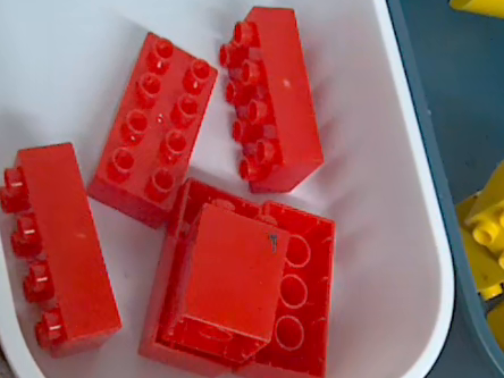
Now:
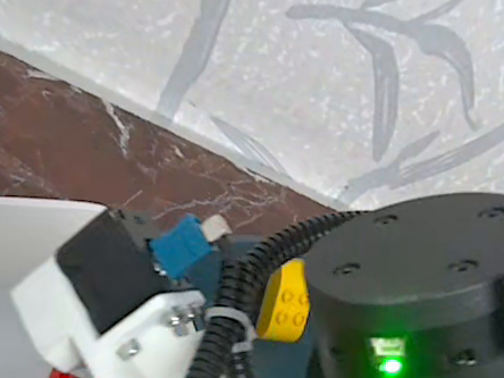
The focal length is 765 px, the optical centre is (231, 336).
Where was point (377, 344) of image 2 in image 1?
moved
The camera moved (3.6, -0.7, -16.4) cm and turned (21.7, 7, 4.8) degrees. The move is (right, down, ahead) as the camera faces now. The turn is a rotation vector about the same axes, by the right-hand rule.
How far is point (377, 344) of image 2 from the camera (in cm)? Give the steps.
In image 1: it moved, so can't triangulate
Depth ≈ 16.5 cm
